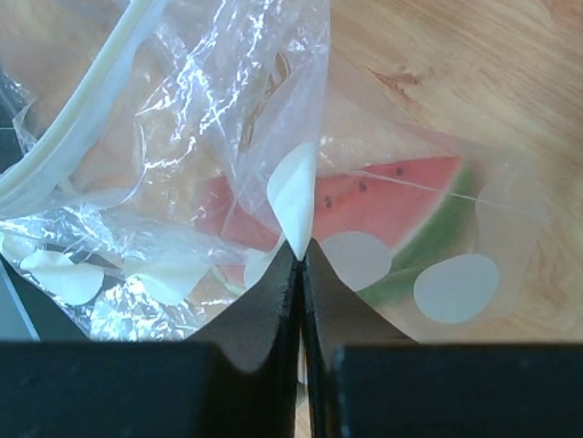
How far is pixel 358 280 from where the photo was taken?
245mm

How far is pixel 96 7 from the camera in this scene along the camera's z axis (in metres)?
0.402

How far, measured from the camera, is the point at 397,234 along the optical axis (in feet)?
0.762

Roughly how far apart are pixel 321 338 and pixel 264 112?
21.0 cm

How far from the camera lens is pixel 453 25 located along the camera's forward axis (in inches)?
8.34

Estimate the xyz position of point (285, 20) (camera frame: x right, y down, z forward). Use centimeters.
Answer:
(-0.3, -10.5, 26.6)

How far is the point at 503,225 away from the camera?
0.202 meters

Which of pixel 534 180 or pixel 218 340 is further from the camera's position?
pixel 534 180

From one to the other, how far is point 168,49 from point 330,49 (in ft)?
0.330

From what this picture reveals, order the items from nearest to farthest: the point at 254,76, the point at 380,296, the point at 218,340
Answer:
the point at 218,340 → the point at 380,296 → the point at 254,76

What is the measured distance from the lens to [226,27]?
0.278m

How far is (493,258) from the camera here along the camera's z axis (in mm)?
205

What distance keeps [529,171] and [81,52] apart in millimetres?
363

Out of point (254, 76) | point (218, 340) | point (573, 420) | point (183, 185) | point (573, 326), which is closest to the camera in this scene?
point (573, 420)

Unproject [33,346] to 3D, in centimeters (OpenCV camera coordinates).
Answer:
(-1.7, 0.8, 3.5)

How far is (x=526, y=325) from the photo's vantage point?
0.198 metres

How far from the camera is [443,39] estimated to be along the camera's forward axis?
8.45 inches

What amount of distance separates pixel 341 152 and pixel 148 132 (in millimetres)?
130

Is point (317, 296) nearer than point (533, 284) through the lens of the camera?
Yes

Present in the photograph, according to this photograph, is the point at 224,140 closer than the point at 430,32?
No

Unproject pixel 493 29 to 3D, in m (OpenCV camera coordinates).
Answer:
(0.082, -0.077, 0.201)

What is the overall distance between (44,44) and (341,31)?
1.081ft

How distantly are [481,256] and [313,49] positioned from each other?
0.133 metres
